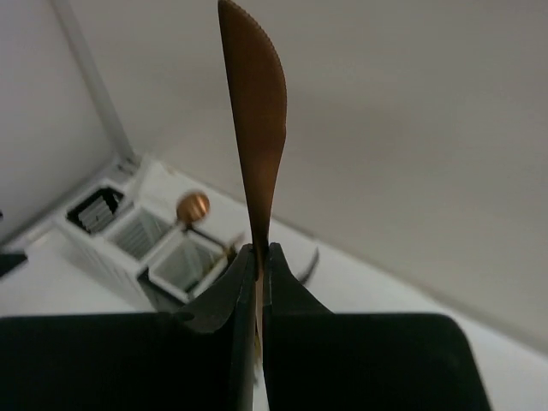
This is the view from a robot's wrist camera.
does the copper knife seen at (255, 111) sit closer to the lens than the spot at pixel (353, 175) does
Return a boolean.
True
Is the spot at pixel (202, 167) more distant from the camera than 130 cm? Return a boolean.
False
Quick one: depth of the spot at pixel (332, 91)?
41.5 cm
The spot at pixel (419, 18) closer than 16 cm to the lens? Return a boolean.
False
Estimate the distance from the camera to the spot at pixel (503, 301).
48.3 cm
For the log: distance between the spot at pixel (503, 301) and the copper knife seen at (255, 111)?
53.1 cm
